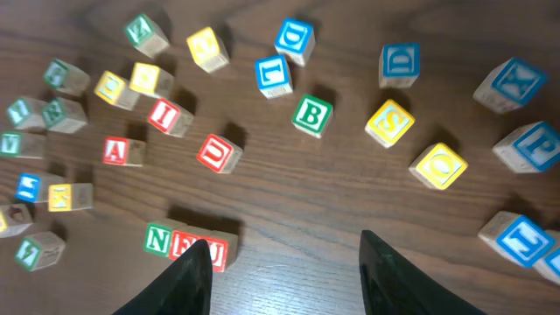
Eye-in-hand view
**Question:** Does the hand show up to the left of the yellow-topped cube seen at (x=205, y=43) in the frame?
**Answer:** no

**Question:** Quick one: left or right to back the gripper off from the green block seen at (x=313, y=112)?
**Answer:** left

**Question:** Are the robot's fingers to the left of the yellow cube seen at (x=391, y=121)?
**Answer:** yes

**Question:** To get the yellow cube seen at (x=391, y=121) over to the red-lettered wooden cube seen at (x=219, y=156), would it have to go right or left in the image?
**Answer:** left

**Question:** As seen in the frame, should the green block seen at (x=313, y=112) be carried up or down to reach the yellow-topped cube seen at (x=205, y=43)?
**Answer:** up

